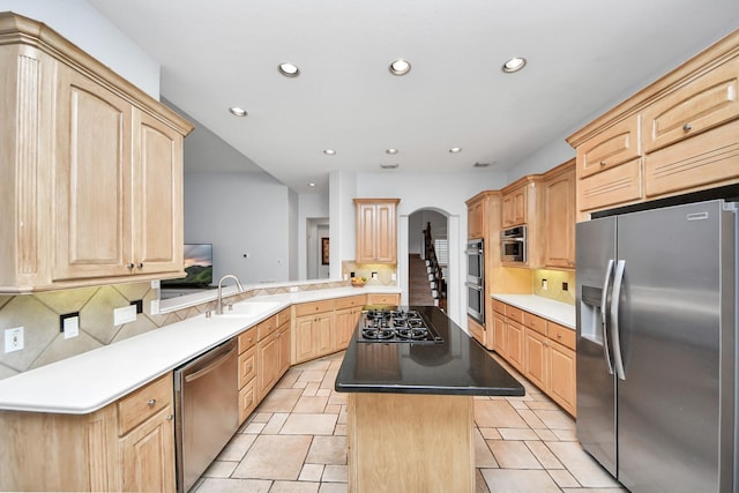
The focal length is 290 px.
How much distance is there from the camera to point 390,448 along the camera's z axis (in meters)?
1.44

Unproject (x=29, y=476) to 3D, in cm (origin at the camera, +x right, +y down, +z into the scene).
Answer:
(-143, 97, 121)

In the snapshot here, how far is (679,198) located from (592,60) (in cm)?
122

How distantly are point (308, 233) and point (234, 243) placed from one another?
1.74m

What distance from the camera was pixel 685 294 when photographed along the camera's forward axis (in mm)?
1386

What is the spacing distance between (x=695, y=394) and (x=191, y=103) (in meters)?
3.97

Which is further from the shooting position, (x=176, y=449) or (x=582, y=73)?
(x=582, y=73)

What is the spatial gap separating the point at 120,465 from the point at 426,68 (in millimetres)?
2900

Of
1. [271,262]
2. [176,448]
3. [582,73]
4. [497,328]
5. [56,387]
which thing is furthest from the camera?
[271,262]

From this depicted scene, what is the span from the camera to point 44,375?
135cm

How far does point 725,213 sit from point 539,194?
2.18m

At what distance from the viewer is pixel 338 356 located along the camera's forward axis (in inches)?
162

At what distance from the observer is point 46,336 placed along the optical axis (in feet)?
4.83

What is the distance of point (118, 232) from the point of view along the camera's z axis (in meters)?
1.50

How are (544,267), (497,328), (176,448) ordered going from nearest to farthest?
(176,448), (544,267), (497,328)

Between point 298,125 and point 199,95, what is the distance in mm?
940

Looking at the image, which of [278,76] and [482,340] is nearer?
[278,76]

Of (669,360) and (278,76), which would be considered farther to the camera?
(278,76)

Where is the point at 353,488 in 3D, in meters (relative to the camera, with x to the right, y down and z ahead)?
(-0.08, 1.21, 1.43)

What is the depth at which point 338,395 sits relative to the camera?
2.99 m

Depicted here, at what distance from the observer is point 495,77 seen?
228cm

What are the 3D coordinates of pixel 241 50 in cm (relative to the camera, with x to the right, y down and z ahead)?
(-87, -134, 195)

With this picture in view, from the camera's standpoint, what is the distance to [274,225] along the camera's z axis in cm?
638
